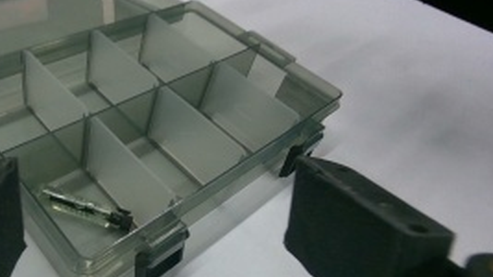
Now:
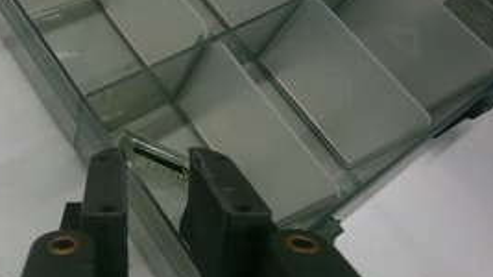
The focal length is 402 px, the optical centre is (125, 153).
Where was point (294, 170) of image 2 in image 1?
[150, 191]
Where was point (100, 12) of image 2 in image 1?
[32, 114]
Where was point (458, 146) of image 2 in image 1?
hidden
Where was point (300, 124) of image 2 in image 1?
[182, 177]
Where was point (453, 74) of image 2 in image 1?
[277, 129]
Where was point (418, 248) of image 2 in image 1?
[280, 257]
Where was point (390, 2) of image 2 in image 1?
[229, 88]
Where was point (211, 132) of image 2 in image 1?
[107, 182]
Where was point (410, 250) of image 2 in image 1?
[274, 258]
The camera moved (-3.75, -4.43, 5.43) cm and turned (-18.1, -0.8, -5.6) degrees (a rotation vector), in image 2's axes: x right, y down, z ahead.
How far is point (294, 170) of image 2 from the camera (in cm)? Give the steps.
Match in image 1: (150, 191)
Lens distortion: small
With the camera's turn undone = (150, 191) rotated by (18.1, 0.8, 5.6) degrees = (159, 65)
Parallax in x = 159 - 294 = -135 px
Pixels from centre = 159 - 125 = 34 px
Depth = (focal length * move right - pixels from centre * move ahead) / parallax = (402 * (-3.75) - 34 * 5.43) / (-135) = (-1507.5 - 184.62) / (-135) = -1692.12 / (-135) = 12.5 cm
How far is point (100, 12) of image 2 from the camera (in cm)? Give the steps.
Match in image 1: (32, 114)
Lens distortion: small
With the camera's turn undone = (32, 114) rotated by (18.1, 0.8, 5.6) degrees = (41, -32)
Parallax in x = 41 - 100 = -59 px
Pixels from centre = 41 - 125 = -84 px
Depth = (focal length * move right - pixels from centre * move ahead) / parallax = (402 * (-3.75) - (-84) * 5.43) / (-59) = (-1507.5 - (-456.12)) / (-59) = -1051.38 / (-59) = 17.8 cm
